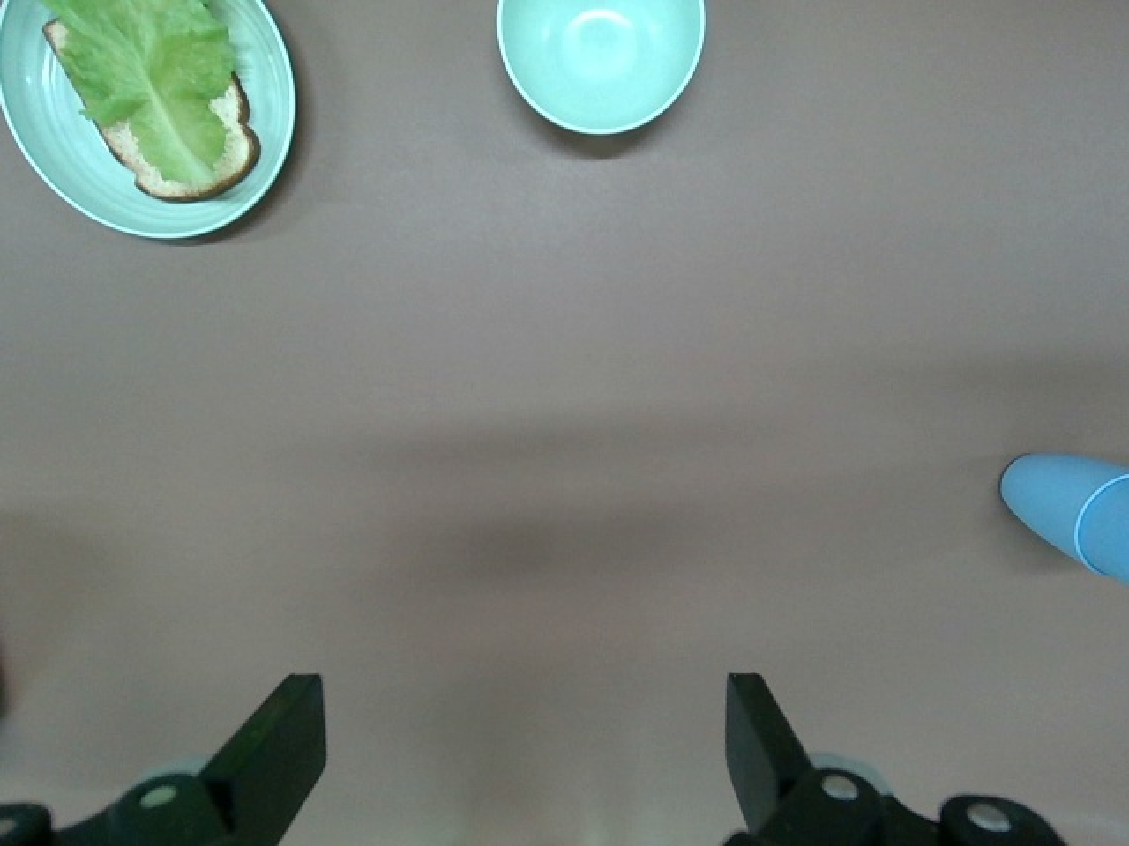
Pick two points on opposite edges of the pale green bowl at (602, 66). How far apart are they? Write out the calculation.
Real size: about 12.6 cm
Edge pixels: (507, 66), (695, 66)
Size in the image = 695 - 507 = 188 px
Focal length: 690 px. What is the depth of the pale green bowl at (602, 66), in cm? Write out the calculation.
Depth = focal length * real size / size in the image = 690 * 12.6 / 188 = 46.2 cm
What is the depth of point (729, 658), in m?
0.601
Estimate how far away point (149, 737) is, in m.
0.603
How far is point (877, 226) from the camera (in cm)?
52.1
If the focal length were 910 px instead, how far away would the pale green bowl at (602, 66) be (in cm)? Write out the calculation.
Depth = focal length * real size / size in the image = 910 * 12.6 / 188 = 61.0 cm
